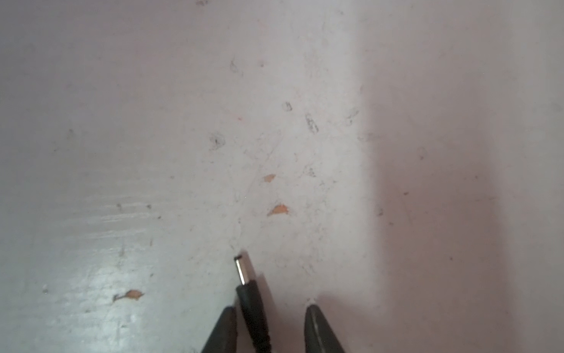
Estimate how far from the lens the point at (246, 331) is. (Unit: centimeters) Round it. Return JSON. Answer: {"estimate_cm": 10}
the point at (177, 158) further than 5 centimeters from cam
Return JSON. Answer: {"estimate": true}
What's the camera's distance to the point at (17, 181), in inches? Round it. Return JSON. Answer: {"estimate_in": 4}
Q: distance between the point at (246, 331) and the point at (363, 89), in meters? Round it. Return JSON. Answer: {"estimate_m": 0.10}
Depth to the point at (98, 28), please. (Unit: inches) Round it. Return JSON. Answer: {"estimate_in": 4}
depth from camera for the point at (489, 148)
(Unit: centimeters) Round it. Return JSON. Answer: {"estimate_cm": 12}
